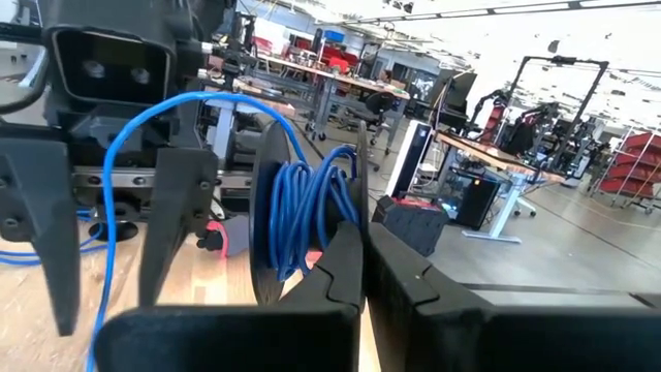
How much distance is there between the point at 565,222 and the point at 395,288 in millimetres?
5076

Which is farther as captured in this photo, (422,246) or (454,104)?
(454,104)

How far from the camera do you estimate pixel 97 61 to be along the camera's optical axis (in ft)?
0.489

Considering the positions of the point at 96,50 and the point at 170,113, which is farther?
the point at 170,113

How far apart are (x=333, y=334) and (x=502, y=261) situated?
311.1 centimetres

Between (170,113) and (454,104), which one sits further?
(454,104)

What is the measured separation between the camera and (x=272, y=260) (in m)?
0.122

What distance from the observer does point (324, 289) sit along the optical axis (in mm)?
63

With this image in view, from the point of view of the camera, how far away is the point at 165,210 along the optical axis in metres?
0.155

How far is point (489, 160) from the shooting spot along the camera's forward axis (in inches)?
108.99

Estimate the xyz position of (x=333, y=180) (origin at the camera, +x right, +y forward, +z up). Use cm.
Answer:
(0.1, 12.1, 0.1)

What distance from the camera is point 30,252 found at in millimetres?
436

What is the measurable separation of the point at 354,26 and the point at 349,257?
5735 millimetres

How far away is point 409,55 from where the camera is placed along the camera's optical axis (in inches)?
201.90

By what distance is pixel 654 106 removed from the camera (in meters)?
4.410

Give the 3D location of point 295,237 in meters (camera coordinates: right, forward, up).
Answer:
(-0.012, 0.120, -0.020)

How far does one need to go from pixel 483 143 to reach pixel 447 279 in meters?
3.815

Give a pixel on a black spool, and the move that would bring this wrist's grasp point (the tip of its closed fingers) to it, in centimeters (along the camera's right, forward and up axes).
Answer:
(262, 223), offset (-3.5, 1.2, 0.4)
